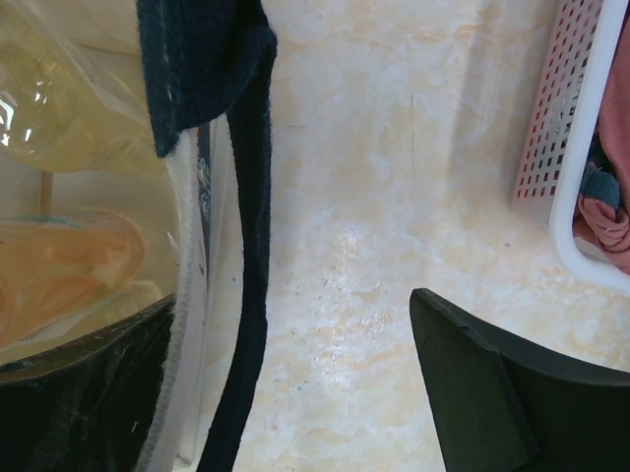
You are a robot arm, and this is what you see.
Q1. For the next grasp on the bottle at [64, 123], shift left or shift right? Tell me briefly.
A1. In the photo, the bottle at [64, 123] is found to the left of the gripper.

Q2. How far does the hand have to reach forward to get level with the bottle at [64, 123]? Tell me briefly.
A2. To be level with the bottle at [64, 123], the gripper must still advance 0.058 m.

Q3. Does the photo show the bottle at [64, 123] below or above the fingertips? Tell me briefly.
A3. The bottle at [64, 123] appears above the fingertips in the photo.

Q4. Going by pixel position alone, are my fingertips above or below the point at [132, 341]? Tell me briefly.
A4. The fingertips appear above the point at [132, 341] in the photo.

